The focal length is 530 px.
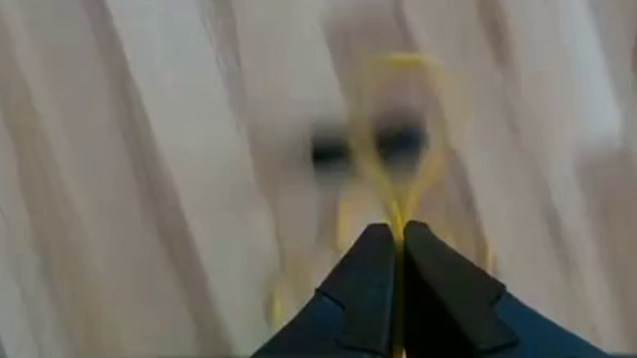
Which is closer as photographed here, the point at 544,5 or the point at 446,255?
the point at 446,255

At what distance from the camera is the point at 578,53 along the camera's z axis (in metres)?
0.256

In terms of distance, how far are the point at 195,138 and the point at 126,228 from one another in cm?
5.1

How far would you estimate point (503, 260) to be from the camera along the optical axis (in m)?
0.260

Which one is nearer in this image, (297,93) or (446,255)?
(446,255)

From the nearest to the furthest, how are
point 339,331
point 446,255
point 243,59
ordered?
point 339,331 < point 446,255 < point 243,59

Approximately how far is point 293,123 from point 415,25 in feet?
0.245

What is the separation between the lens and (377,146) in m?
0.251

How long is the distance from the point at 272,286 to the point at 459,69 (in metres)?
0.137

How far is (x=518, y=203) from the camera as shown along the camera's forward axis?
0.849ft

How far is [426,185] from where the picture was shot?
0.255 m

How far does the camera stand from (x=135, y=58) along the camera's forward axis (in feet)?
0.797

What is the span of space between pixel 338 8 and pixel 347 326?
0.208m

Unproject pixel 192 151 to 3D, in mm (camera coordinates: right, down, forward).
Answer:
(-57, -13, 247)

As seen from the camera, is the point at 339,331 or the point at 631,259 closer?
the point at 339,331

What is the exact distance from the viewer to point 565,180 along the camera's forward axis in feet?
0.852

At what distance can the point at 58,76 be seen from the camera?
0.242 meters

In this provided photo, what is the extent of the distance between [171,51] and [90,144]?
5.5cm

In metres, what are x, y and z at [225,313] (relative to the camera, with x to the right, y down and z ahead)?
(-0.043, 0.062, 0.253)

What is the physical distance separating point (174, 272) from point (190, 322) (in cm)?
2.5

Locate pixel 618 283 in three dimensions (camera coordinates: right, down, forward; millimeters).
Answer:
(153, 54, 265)

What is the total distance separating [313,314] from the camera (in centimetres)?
6.7

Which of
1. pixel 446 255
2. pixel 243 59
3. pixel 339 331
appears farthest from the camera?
pixel 243 59
